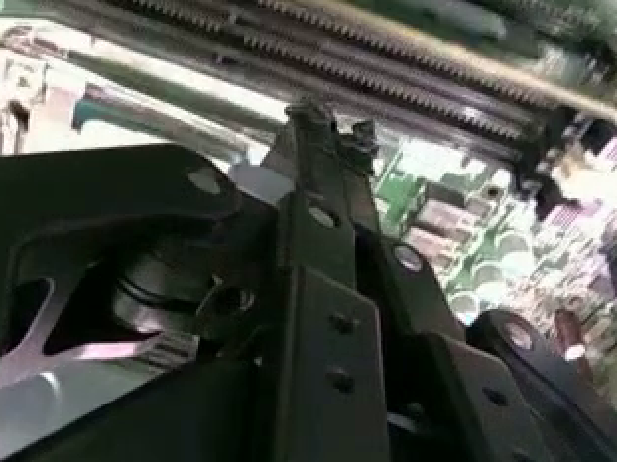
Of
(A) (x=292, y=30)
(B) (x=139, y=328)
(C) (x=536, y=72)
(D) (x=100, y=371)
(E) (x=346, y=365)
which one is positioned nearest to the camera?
(E) (x=346, y=365)

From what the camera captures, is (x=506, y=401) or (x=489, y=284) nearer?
(x=506, y=401)

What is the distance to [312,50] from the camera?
6.54 inches

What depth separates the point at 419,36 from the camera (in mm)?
129

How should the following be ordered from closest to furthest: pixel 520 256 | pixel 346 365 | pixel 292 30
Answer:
pixel 346 365, pixel 292 30, pixel 520 256

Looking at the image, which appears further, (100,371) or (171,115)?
(100,371)

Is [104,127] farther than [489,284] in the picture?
No

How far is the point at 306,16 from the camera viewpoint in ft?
0.535

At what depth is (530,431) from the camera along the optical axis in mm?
91

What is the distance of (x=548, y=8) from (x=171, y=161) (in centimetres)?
8.7

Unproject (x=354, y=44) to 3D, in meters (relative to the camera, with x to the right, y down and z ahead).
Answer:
(0.009, -0.039, 0.165)

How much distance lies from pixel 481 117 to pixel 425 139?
13 millimetres

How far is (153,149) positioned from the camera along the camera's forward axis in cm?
11.4

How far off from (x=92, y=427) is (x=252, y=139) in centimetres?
11.9

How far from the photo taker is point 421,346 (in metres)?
0.101

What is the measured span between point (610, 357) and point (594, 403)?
12.6cm

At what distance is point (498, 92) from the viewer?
171 millimetres

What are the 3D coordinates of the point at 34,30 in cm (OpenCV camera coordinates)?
(-6.1, -4.5, 17.1)

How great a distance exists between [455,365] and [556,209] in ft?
0.278

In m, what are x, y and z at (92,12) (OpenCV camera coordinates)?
(-0.046, -0.047, 0.165)

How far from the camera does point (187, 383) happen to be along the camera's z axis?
8.1cm

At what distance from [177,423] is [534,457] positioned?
39 mm

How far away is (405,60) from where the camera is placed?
6.58 inches
